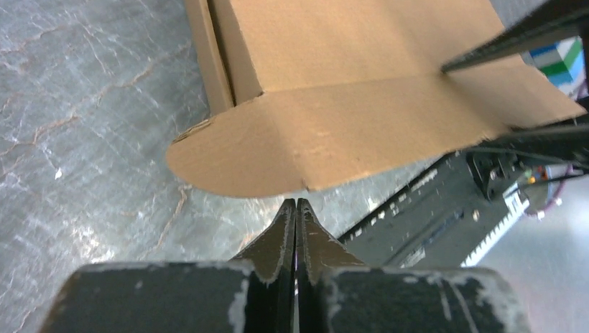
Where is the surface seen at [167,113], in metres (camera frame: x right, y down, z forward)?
(-0.099, -0.041, 0.243)

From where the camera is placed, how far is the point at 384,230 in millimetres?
318

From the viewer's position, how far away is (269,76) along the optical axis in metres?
0.158

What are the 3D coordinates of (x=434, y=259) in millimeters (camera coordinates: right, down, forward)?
(155, 103, 338)

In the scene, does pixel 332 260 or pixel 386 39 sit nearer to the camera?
pixel 332 260

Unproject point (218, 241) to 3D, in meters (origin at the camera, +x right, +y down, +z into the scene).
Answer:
(-0.062, 0.060, 0.251)

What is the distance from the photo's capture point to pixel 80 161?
21.7 cm

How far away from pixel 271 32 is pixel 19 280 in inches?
8.69

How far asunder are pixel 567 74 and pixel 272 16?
0.488m

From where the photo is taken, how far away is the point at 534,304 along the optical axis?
40.9 cm

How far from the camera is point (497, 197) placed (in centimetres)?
38.5

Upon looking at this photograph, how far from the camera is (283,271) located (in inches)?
2.68

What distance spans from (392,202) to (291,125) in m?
0.220

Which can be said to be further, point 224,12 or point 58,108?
point 58,108

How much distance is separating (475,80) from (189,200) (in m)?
0.232

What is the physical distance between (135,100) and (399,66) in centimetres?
19.1

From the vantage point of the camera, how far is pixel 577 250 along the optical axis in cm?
46.2

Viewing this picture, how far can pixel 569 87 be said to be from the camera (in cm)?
48.8

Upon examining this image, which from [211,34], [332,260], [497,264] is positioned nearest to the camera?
[332,260]

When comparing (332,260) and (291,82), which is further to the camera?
(291,82)

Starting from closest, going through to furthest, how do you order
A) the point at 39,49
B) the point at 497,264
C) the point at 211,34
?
1. the point at 211,34
2. the point at 39,49
3. the point at 497,264

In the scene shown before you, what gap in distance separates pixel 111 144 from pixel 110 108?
2.7cm

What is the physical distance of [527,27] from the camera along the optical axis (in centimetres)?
16.0
